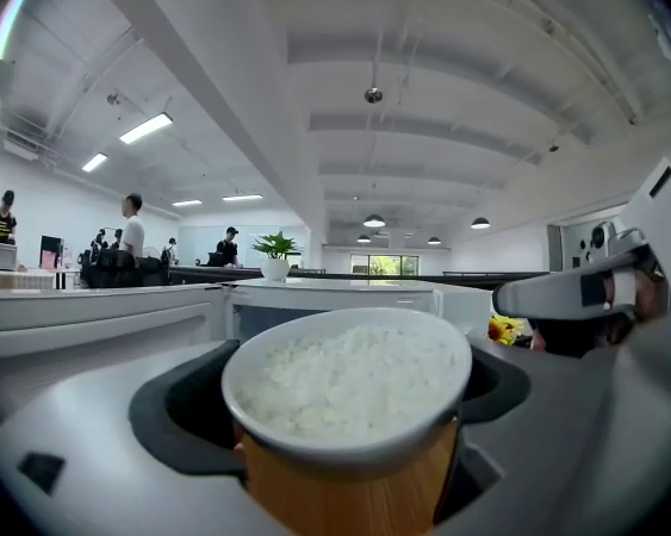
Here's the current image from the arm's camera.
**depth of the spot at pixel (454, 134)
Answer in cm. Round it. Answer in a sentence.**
In camera coordinates, the spot at pixel (454, 134) has a depth of 255 cm.

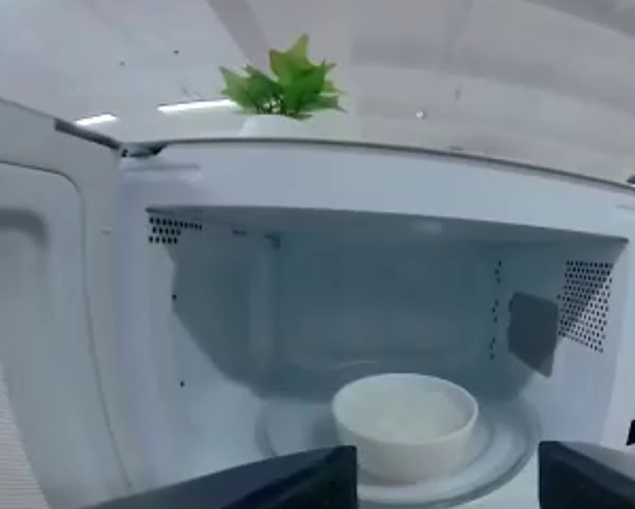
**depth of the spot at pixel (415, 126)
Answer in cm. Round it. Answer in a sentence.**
In camera coordinates, the spot at pixel (415, 126) has a depth of 497 cm.

